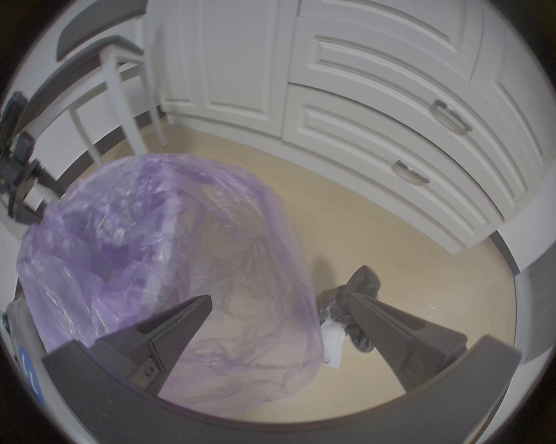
**Question:** For the spot at pixel x=234, y=138 and the spot at pixel x=287, y=211, whose distance to the camera is larger?
**Answer:** The spot at pixel x=234, y=138.

**Question:** Can you tell how far the spot at pixel x=347, y=193 is from the camera?
**Answer:** Around 18.2 inches.

**Question:** What's the spatial distance between the spot at pixel x=282, y=114 and the spot at pixel x=347, y=193?
**Answer:** Around 12.7 inches.

